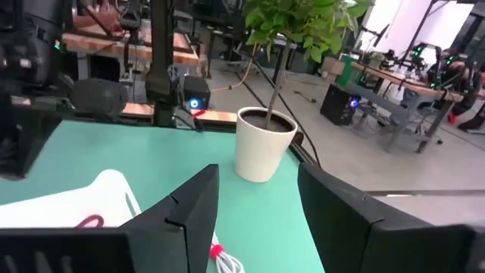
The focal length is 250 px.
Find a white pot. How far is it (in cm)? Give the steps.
Pixel: (261, 145)
Opposite edges: (236, 143), (288, 146)
Size in the image = √((288 − 236)² + (146 − 143)²) = 52 px
Real size ≈ 11.2 cm
Distance from the camera = focal length × real size ÷ size in the image = 250 × 11.2 ÷ 52 = 53.8 cm
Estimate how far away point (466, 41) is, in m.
3.339
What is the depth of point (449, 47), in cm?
343.1
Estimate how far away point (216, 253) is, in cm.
36.5
